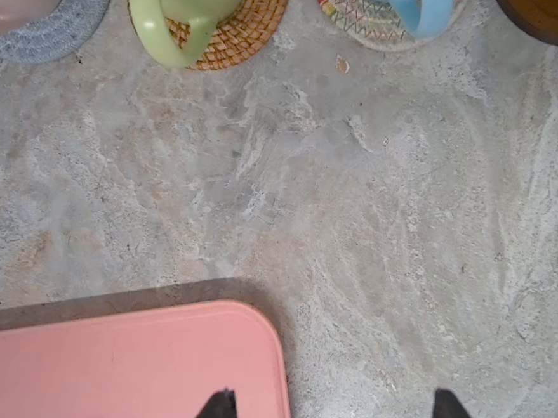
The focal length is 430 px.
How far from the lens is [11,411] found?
11.78 inches

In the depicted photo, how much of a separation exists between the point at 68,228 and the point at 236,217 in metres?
0.110

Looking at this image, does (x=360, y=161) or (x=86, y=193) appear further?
(x=86, y=193)

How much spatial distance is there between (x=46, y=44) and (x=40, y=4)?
0.087 feet

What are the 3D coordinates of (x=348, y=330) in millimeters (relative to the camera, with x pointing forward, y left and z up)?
(267, -44, -68)

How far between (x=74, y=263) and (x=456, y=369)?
0.247 m

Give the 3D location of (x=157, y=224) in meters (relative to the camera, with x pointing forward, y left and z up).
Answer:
(0.286, 0.076, -0.008)

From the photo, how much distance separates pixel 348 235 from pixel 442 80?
0.359 ft

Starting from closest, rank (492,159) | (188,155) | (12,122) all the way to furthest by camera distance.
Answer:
1. (492,159)
2. (188,155)
3. (12,122)

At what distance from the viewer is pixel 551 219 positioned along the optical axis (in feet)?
0.809

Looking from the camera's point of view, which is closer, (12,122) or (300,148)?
(300,148)

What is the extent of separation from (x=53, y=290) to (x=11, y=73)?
139 millimetres

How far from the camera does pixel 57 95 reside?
0.298 m

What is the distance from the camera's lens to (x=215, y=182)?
0.919ft

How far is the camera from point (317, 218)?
0.885 feet

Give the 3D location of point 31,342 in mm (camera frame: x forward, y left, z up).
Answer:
(297, 153, -76)

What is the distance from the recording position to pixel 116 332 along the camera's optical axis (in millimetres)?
288

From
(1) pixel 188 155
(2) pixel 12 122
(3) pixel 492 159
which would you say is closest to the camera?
(3) pixel 492 159

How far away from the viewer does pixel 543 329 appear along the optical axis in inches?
9.76

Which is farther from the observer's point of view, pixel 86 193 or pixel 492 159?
pixel 86 193

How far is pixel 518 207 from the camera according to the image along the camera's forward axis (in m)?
0.250

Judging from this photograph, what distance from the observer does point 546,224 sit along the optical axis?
0.811 feet

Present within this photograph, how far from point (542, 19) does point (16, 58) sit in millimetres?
340
